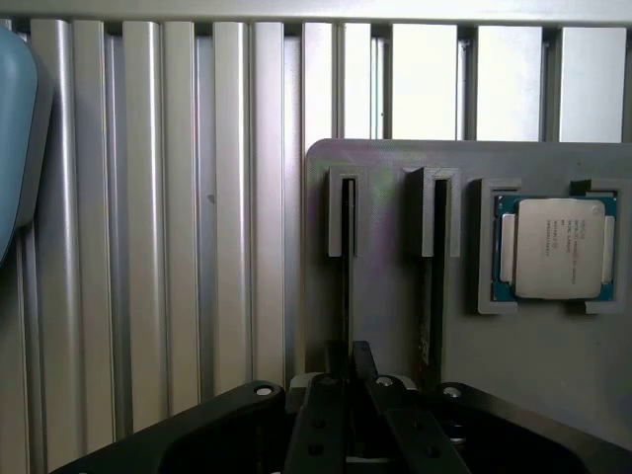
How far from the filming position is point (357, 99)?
0.179 meters

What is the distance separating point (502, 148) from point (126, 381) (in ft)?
0.670

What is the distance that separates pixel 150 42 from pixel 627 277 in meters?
0.244

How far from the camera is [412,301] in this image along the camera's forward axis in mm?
176

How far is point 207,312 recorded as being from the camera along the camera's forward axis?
183mm

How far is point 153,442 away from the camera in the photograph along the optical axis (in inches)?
3.12

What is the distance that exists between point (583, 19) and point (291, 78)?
13.9cm

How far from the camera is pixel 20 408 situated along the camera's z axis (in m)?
0.178

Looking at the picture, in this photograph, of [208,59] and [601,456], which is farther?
[208,59]

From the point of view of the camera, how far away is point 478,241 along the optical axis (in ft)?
0.542

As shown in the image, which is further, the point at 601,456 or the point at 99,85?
the point at 99,85

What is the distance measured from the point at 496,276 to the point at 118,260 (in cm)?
17.0

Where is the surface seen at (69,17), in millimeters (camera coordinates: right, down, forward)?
(-111, -101, 173)

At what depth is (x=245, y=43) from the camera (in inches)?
6.97

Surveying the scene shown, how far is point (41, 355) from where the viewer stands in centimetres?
18.0

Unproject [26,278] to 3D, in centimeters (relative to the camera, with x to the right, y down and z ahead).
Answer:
(-13.4, 1.7, 17.8)

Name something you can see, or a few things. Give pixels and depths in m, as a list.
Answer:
- ram (348, 259): 0.158 m
- processor chip (556, 247): 0.161 m
- grey holder (385, 316): 0.176 m
